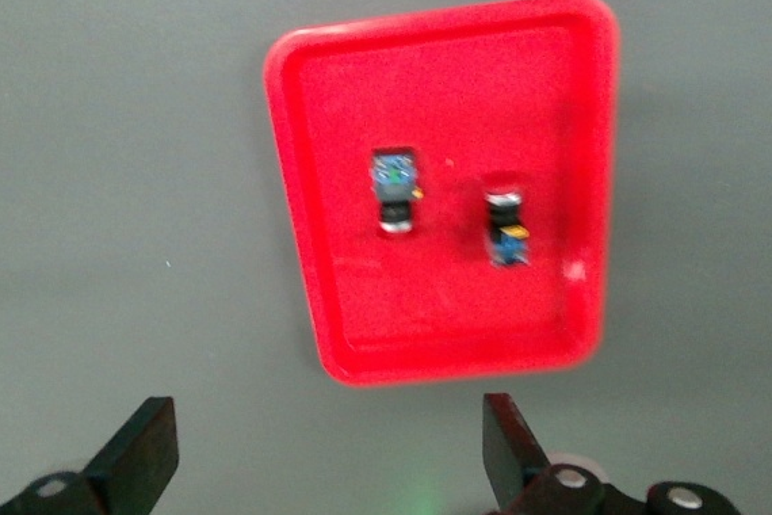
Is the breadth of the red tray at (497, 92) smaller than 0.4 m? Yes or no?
Yes.
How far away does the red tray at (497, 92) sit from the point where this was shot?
In this image, the depth of the red tray at (497, 92) is roughly 0.429 m.
